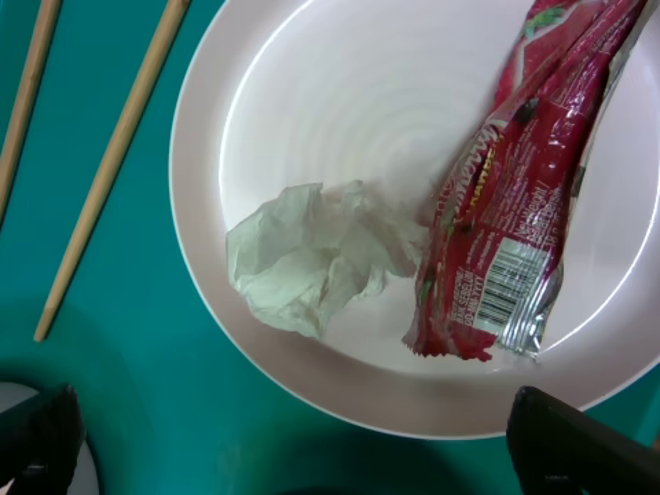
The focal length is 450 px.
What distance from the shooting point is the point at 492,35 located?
0.536 feet

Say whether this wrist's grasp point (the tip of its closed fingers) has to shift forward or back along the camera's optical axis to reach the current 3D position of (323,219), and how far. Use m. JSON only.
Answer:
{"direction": "forward", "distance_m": 0.050}

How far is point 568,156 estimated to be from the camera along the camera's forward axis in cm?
14.6

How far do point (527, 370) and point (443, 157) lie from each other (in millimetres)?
81

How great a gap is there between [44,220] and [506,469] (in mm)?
230

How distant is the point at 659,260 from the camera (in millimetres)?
152

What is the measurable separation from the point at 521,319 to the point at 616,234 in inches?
1.66

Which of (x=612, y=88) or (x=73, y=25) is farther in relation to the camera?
(x=73, y=25)

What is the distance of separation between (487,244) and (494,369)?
0.047 m

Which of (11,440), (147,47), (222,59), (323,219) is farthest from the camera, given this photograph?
(147,47)

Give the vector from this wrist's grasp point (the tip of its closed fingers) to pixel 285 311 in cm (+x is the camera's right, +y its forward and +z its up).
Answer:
(-0.7, 5.3, 1.3)

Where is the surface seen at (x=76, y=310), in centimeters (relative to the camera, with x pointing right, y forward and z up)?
(-12.2, 20.5, -3.0)

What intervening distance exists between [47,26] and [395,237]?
0.633ft

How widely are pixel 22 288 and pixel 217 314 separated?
120 millimetres

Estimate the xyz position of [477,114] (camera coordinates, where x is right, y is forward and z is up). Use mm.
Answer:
(53, 166, 48)

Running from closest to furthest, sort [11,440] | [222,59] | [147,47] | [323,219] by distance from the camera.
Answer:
[11,440]
[323,219]
[222,59]
[147,47]

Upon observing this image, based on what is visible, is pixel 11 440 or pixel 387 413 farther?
pixel 387 413

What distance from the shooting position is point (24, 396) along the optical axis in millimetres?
196

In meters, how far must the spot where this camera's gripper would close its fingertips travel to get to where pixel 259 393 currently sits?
0.101

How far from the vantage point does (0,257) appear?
0.213m

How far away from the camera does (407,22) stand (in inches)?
6.60

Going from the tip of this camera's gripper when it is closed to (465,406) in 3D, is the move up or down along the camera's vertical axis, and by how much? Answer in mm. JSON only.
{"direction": "down", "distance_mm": 22}

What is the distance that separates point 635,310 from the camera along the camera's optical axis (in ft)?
0.501

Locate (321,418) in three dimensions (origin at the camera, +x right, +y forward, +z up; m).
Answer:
(-0.004, 0.184, -0.070)

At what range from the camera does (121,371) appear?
0.201 metres

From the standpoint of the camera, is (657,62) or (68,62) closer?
(657,62)

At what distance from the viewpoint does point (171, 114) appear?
7.64 inches
